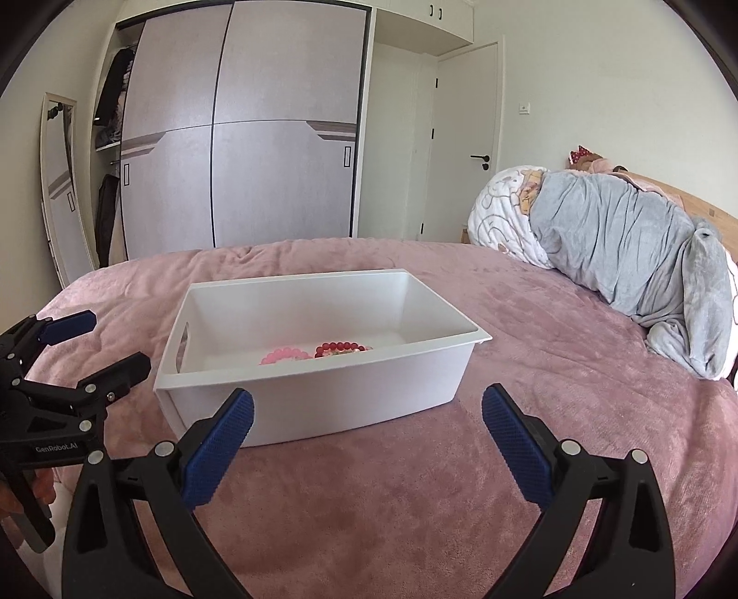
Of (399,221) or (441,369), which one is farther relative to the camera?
(399,221)

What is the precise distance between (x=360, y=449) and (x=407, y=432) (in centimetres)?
5.1

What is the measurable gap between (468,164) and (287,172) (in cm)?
138.4

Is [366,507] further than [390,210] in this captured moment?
No

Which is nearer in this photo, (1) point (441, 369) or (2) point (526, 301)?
(1) point (441, 369)

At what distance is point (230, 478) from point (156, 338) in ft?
0.841

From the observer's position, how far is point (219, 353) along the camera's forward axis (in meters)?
0.331

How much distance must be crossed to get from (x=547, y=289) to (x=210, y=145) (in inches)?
71.27

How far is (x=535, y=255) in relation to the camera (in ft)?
2.767

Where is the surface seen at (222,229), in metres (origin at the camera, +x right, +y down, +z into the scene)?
(-0.907, -0.473, 1.542)

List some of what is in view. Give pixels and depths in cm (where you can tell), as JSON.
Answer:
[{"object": "mirror", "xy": [60, 184]}, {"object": "box", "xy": [323, 392], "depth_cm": 21.3}]

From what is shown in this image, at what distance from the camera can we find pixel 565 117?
3.500ft

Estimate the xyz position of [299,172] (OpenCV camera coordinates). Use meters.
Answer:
(-0.430, -0.828, 1.581)

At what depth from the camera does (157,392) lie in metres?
0.148

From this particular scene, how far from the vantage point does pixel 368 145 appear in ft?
7.042

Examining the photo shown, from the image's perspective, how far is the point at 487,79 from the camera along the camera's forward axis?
1.496 m

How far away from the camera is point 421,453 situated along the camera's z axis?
0.768 feet

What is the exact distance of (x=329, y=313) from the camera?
371 millimetres
